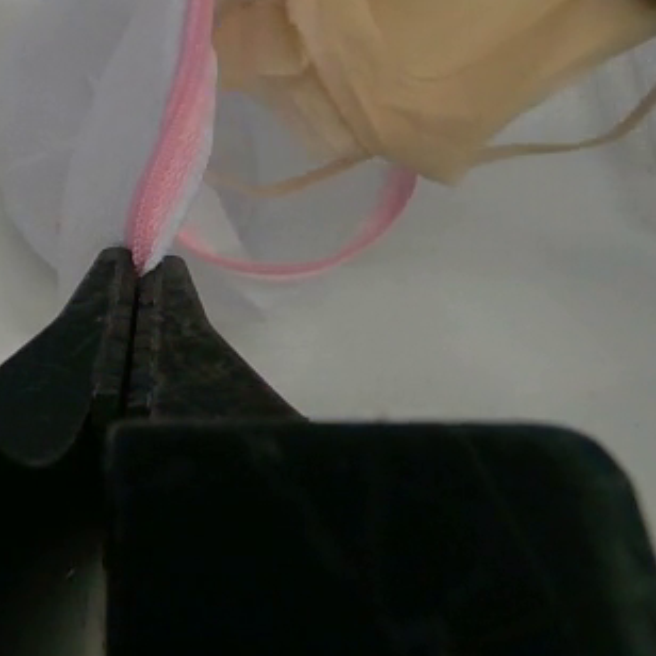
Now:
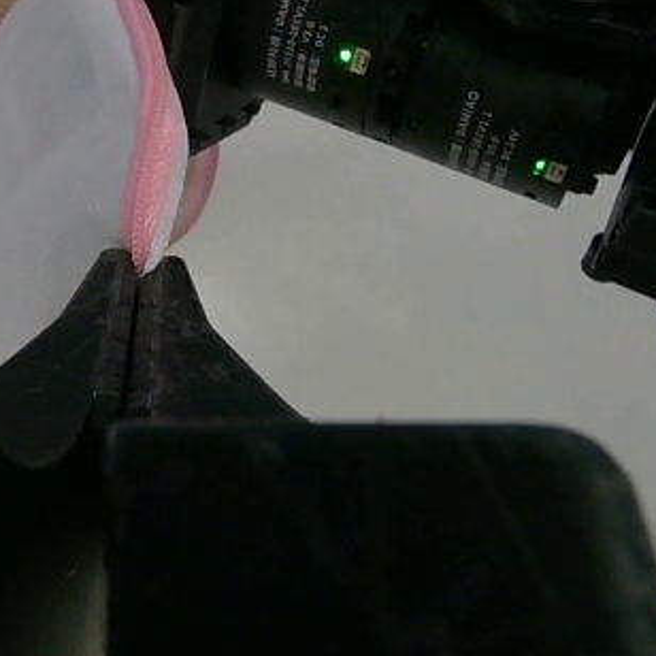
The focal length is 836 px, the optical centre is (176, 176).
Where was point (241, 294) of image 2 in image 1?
[357, 340]
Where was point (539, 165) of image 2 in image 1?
moved
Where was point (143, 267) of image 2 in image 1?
on the gripper
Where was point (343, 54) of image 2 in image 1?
moved
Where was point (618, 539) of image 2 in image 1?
on the gripper
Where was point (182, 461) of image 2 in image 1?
on the gripper
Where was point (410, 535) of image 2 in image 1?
on the gripper
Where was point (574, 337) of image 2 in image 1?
out of view
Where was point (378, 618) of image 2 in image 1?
on the gripper
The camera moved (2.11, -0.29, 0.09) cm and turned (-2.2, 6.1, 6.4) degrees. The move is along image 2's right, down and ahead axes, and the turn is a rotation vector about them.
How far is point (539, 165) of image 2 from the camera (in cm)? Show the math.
In image 1: it moved, so can't triangulate
Depth by eye ≈ 21.2 cm
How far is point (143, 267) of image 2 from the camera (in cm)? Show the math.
In image 1: it moves with the camera, so can't triangulate
Depth by eye ≈ 13.3 cm
